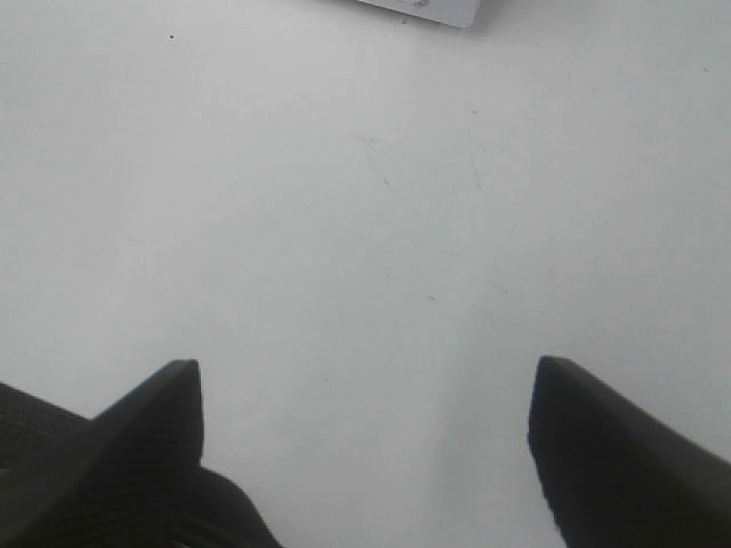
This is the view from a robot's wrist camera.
* **range to the point at column 688, row 341:** 33.4 cm
* **range to the point at column 319, row 441:** 33.2 cm
* **range to the point at column 671, row 137:** 37.2 cm
* **range to the point at column 260, row 327:** 35.3 cm
